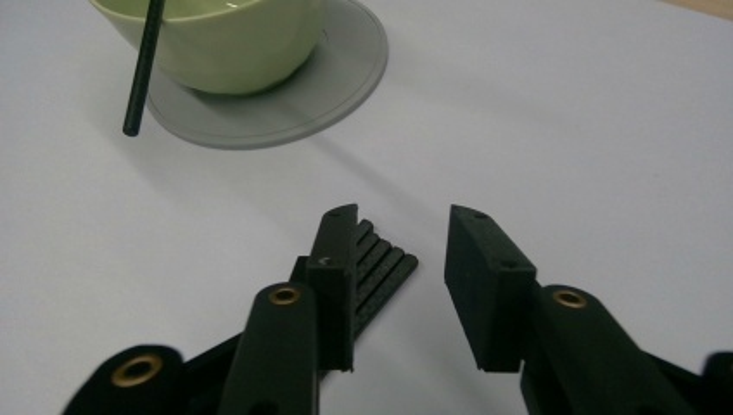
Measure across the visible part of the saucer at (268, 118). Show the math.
Real span ≈ 14.7 cm
Edge pixels: (166, 129), (386, 41)
Span in pixels = √((386 - 166)² + (129 - 41)²) = 237 px
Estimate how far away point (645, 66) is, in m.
0.226
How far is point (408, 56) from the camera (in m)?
0.244
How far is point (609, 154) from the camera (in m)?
0.194
